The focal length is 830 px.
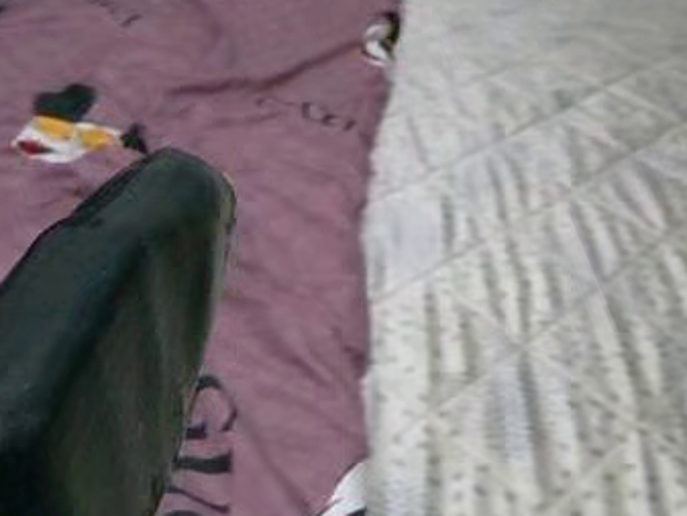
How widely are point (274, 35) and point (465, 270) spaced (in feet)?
1.170

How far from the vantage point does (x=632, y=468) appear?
54.1 cm

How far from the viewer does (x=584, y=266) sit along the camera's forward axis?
2.227 feet

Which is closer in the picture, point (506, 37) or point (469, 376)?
point (469, 376)

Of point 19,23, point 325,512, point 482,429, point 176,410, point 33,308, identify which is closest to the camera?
point 33,308

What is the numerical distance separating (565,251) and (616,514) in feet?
0.783

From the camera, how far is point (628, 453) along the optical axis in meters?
0.548

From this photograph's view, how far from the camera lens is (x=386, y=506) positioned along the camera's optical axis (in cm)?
51.8

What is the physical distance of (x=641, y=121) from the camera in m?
0.851

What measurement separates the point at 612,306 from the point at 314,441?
0.899 feet

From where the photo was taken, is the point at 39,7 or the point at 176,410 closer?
the point at 176,410

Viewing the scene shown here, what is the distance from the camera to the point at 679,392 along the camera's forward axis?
0.586m

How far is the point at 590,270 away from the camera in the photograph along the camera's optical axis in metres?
0.675

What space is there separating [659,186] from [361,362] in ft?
1.215

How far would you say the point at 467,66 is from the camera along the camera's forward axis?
35.91 inches

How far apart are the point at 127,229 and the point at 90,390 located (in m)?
0.017

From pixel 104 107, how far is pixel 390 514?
0.453 m

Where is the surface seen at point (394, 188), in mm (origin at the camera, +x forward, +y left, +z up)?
(741, -46, 62)

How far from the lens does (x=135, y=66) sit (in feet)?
2.674

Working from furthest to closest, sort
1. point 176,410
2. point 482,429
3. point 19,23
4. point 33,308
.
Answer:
1. point 19,23
2. point 482,429
3. point 176,410
4. point 33,308

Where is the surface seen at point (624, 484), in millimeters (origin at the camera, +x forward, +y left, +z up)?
(532, -179, -143)

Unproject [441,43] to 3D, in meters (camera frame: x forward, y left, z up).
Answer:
(0.948, -0.114, 0.250)
